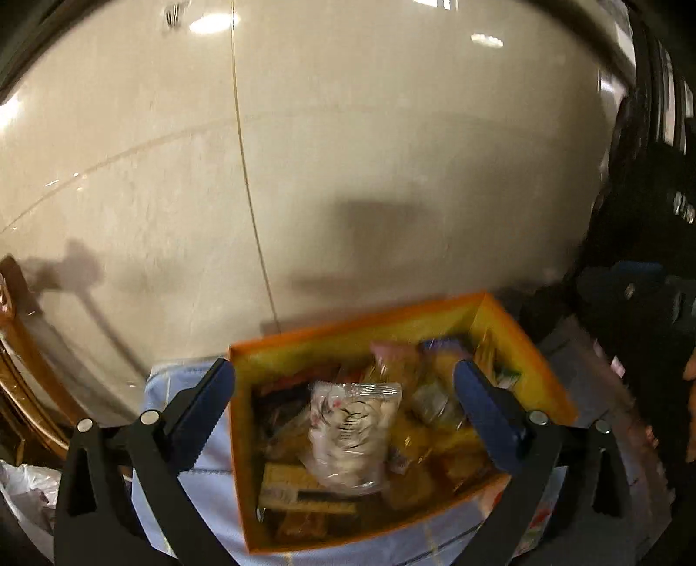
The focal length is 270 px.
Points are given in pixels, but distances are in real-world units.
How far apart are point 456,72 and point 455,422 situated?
0.358 metres

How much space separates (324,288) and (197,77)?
27.7 cm

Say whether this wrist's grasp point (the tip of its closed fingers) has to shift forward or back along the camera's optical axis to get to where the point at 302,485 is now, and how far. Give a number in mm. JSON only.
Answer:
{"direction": "forward", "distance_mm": 61}

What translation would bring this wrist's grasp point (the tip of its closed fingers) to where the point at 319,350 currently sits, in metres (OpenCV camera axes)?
(-0.030, 0.038, 0.169)

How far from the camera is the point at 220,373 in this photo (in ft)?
0.310

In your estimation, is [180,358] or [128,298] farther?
[180,358]

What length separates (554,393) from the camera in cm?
21.4

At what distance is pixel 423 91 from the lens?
0.664ft

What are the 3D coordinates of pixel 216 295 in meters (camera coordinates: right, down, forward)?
(-0.160, 0.010, 0.306)

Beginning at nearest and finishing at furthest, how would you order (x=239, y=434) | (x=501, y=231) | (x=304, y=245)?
(x=239, y=434) → (x=304, y=245) → (x=501, y=231)

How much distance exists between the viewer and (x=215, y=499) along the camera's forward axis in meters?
0.214

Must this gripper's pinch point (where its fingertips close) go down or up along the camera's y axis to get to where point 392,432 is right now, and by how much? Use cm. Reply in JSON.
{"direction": "down", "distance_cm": 9.8}

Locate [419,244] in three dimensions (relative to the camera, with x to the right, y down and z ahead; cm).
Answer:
(9.0, -5.2, 31.9)

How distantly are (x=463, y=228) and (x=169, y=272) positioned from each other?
0.367 metres

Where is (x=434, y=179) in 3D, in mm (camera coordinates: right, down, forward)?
(97, -117, 267)

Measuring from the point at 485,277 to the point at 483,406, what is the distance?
35.3 centimetres

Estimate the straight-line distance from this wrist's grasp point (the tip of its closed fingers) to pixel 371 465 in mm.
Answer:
133

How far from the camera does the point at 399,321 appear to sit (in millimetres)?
311

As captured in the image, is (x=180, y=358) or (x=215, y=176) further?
(x=180, y=358)

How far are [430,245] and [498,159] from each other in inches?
5.63

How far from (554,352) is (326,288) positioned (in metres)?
0.412

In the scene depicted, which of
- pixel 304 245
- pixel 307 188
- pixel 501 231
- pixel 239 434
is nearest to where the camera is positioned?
pixel 239 434

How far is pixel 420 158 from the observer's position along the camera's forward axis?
24.9cm

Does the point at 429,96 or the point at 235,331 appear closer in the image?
the point at 429,96

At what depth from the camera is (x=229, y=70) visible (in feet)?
0.521

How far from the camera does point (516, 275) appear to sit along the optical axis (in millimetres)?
398

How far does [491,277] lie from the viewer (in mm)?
387
